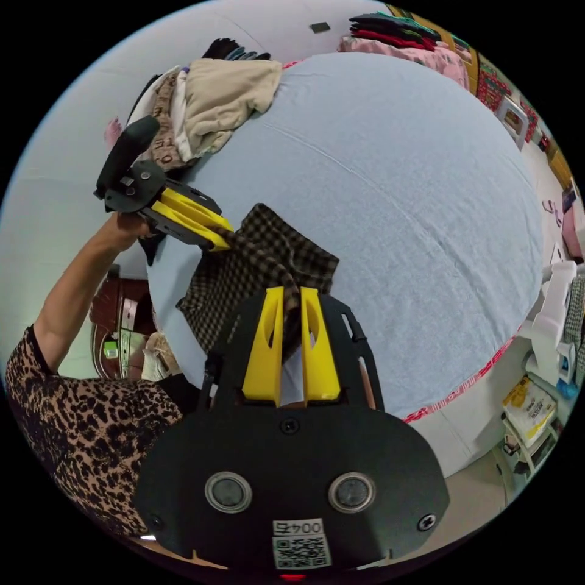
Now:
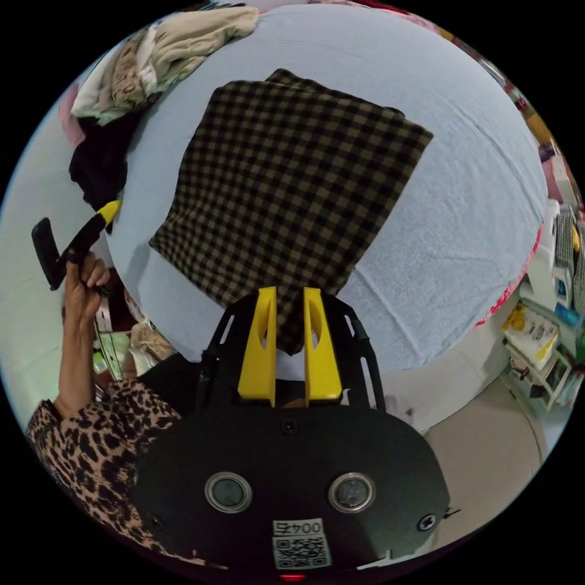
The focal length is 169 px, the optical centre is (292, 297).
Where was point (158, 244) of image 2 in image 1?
[182, 307]
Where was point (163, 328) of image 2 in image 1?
[176, 354]
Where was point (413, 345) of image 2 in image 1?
hidden
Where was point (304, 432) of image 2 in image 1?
on the gripper
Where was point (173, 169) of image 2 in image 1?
[198, 252]
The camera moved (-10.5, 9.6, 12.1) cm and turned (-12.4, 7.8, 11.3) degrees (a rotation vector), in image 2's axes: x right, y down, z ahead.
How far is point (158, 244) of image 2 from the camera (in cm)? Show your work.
Same point in image 1: (182, 307)
Lens distortion: too large to triangulate
Estimated depth ≈ 22.9 cm
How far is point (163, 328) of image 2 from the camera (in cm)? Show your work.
Same point in image 1: (176, 354)
Lens distortion: too large to triangulate
Estimated depth ≈ 35.5 cm
